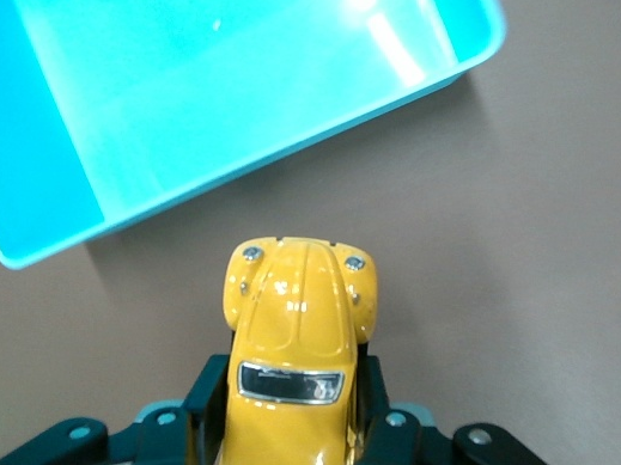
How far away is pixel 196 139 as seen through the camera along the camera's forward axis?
36.3 cm

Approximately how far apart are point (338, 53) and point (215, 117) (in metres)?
0.105

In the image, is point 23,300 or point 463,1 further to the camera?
point 23,300

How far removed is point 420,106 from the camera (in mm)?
324

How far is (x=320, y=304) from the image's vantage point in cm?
13.7

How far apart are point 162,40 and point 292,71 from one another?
108 millimetres

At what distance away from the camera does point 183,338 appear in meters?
0.389

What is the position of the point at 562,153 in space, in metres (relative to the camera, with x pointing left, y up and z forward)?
(-0.172, 0.054, 0.308)

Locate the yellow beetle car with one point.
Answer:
(294, 391)

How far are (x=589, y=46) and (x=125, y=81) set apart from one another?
0.340 meters

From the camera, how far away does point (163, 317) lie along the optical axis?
0.391 metres

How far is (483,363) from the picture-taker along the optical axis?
340 millimetres

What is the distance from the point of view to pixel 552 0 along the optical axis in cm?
29.7

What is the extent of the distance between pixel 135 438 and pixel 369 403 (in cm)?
6.1

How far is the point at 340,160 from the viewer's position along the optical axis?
1.119 feet

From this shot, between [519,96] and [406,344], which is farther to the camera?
[406,344]

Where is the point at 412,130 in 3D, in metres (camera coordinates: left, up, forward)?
(-0.073, 0.073, 0.327)
